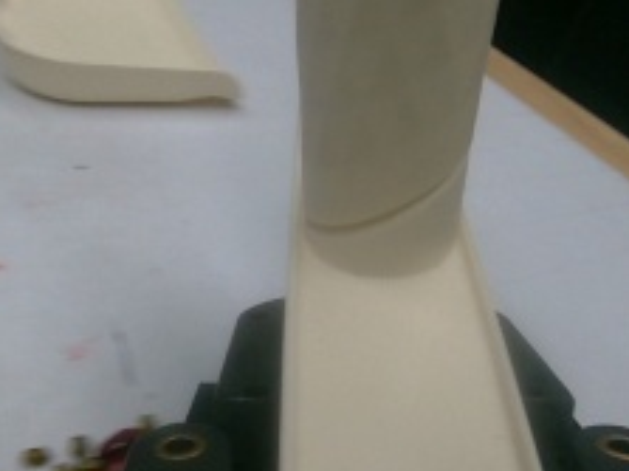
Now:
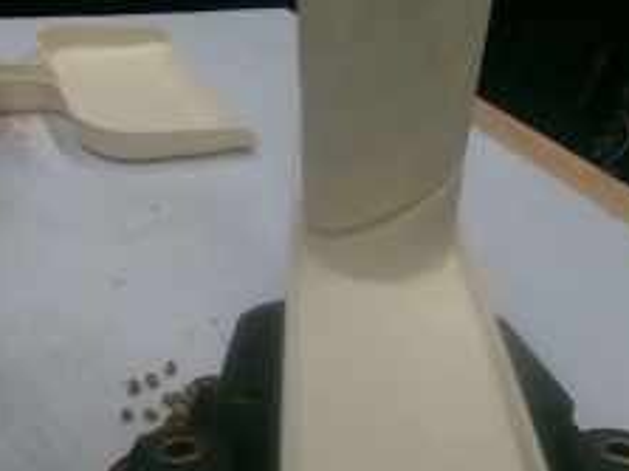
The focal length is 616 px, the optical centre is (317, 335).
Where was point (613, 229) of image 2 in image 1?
out of view
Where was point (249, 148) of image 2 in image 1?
[231, 100]
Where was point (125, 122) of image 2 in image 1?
[75, 54]
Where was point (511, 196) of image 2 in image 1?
[568, 194]
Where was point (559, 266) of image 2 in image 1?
[627, 295]
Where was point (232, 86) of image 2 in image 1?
[228, 26]
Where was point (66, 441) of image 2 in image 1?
out of view
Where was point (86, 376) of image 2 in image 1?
out of view
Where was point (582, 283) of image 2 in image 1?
out of view
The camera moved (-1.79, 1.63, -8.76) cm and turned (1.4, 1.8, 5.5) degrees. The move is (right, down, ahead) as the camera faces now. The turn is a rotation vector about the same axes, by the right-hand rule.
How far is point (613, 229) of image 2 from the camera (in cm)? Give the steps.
In image 1: out of view, so can't triangulate
Depth by eye ≈ 38.6 cm
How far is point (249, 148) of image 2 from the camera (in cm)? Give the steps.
In image 1: (231, 100)
Lens distortion: small
With the camera's turn undone = (231, 100) rotated by (-1.4, -1.8, -5.5) degrees = (191, 126)
Disparity in x = 191 − 249 = -58 px
Pixels from centre = 191 − 317 = -126 px
Depth = (focal length × move right − pixels from centre × move ahead) / disparity = (616 × (-1.79) − (-126) × (-8.76)) / (-58) = (-1102.64 − 1103.76) / (-58) = -2206.4 / (-58) = 38.0 cm
